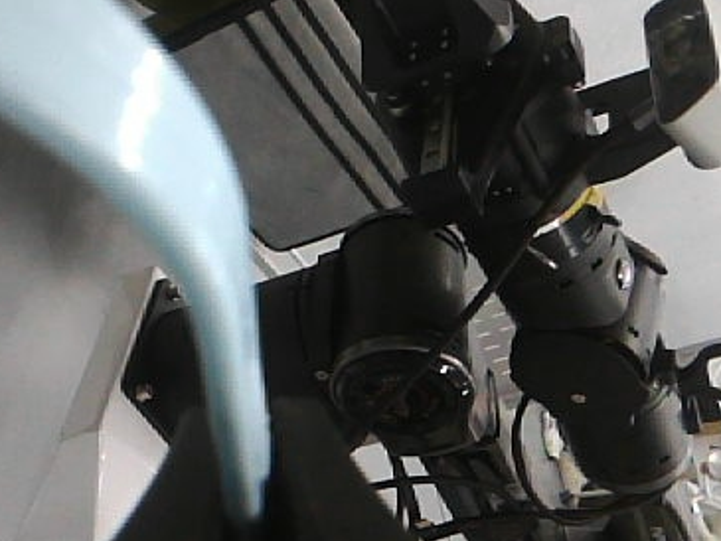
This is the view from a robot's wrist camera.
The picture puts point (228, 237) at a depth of 8.9 centimeters.
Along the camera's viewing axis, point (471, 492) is 50.7 centimeters out.
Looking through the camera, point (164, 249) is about 8.3 centimeters away.
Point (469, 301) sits 42.9 centimeters from the camera.
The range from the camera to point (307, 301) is 43.3 centimeters.
